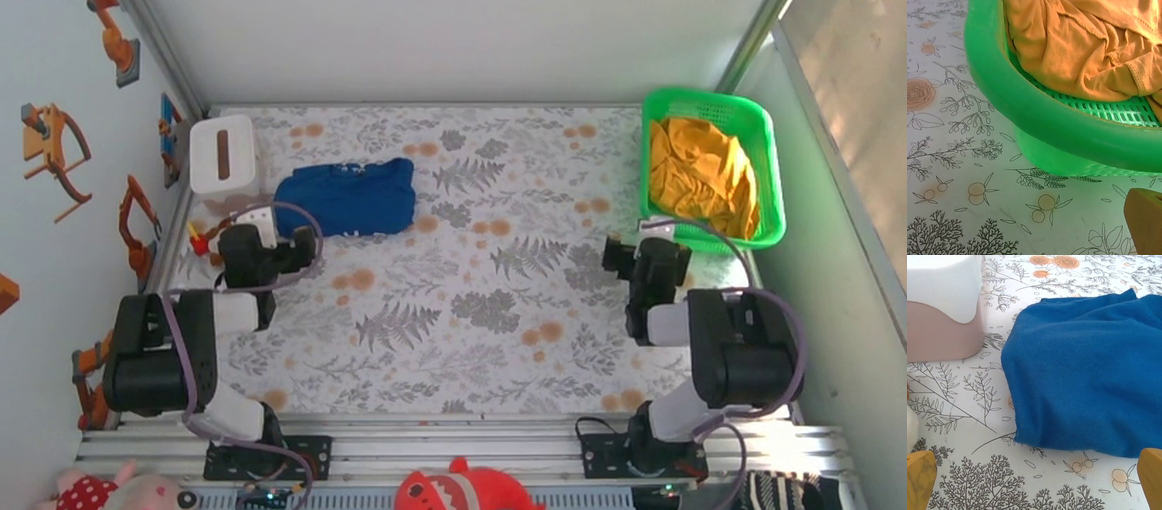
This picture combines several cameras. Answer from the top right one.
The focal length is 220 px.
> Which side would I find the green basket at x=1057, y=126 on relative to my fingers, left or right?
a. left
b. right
b
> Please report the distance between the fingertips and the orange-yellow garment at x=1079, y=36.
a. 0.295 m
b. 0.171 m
b
